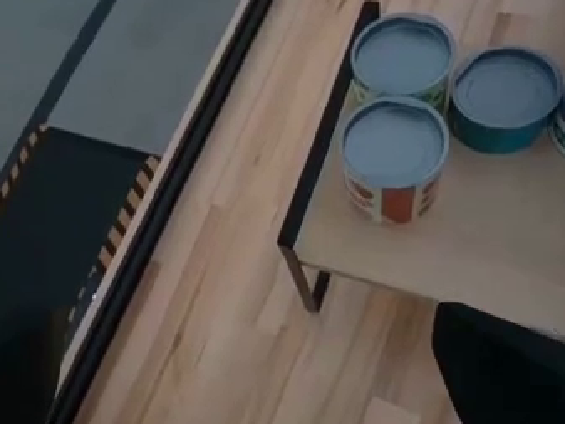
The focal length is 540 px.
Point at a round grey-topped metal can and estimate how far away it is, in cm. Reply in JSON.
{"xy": [403, 49], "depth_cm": 35.6}
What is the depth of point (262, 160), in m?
0.58
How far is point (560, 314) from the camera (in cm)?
32.1
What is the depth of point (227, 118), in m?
0.62
